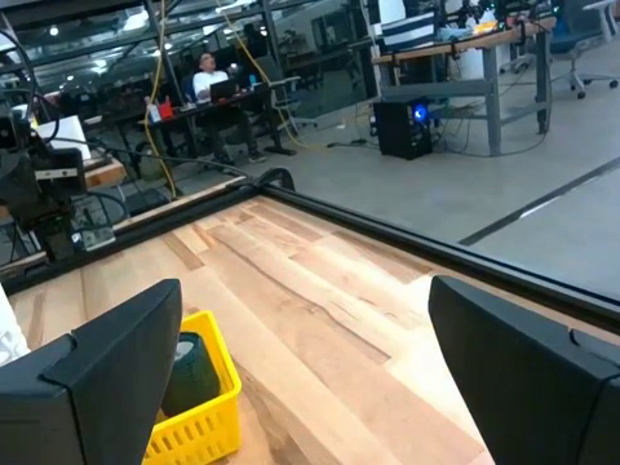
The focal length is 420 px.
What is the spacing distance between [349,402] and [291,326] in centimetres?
11.3

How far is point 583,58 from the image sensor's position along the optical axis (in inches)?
188.63

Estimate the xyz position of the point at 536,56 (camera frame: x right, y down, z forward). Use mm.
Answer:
(1771, -1385, 3440)

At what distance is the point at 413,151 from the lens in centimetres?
360.4

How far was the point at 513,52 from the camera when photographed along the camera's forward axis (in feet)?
12.03

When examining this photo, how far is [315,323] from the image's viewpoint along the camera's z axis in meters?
0.41

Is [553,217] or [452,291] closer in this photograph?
[452,291]

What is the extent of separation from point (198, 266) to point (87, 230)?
26.2 centimetres

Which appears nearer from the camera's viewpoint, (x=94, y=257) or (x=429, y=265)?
(x=429, y=265)

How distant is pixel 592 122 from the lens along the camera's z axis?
3.45 metres

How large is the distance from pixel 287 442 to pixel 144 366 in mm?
251

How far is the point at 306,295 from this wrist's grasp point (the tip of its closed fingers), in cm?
35.1

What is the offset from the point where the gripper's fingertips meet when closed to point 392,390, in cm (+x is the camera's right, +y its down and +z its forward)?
(5.9, 10.0, 21.1)

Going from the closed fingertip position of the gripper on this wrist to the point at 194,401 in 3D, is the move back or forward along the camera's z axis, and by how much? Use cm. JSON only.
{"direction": "forward", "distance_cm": 19.7}

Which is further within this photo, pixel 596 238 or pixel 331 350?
pixel 596 238

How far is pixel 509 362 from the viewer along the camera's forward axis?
83 millimetres

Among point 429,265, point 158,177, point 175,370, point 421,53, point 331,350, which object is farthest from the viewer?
point 158,177

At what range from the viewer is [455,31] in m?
3.32

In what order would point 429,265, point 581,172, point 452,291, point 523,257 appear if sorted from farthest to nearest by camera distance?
point 581,172 → point 523,257 → point 429,265 → point 452,291

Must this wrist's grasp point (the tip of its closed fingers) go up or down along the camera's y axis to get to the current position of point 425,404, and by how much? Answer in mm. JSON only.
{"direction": "down", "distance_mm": 103}

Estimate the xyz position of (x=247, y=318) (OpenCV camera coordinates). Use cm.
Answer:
(-6.7, 9.1, 44.1)

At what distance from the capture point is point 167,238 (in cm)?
72.0

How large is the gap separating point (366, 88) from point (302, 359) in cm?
538.4

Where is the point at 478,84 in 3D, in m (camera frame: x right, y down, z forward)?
(1.225, -1.082, 3.178)

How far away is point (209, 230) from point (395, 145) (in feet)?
10.59

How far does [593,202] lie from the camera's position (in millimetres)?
2329

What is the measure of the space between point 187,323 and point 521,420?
0.31 meters
